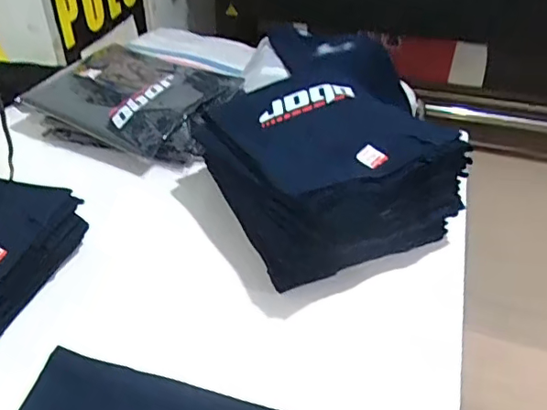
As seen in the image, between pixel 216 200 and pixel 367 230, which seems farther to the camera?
pixel 216 200

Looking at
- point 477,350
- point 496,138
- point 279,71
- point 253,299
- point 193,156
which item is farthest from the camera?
point 496,138

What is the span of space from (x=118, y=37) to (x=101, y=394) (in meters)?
1.900

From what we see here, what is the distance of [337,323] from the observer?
810mm

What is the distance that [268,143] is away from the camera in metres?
0.817

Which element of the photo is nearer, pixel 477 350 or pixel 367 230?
pixel 367 230

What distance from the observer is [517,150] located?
2.299m

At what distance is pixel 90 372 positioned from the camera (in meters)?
0.646

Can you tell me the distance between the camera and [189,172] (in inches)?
39.13

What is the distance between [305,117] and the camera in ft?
2.784

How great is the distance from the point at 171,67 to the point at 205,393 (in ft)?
2.380

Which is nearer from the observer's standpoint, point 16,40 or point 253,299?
point 253,299

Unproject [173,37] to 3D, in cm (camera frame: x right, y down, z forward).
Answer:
(-27.8, -46.7, 149.4)

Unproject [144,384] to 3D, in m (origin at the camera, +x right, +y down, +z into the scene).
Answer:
(-0.153, 0.214, 0.636)

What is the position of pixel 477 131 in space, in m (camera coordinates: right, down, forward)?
(0.830, -0.300, 2.251)

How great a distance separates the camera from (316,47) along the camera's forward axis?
4.182ft

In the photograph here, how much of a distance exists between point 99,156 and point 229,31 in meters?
1.901

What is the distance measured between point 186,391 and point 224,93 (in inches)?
24.99

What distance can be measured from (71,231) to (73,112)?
0.332 m

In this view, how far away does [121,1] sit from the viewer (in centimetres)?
223.5

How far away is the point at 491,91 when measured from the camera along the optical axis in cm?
237.4

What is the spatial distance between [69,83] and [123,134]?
198mm

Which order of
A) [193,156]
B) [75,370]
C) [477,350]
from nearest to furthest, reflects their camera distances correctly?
1. [75,370]
2. [193,156]
3. [477,350]
